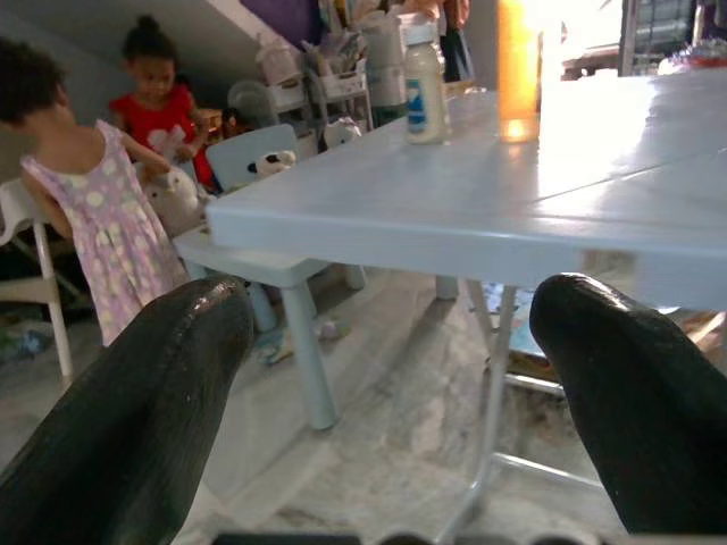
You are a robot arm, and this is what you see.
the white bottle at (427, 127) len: 0.140 m
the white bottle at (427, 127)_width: 0.047 m
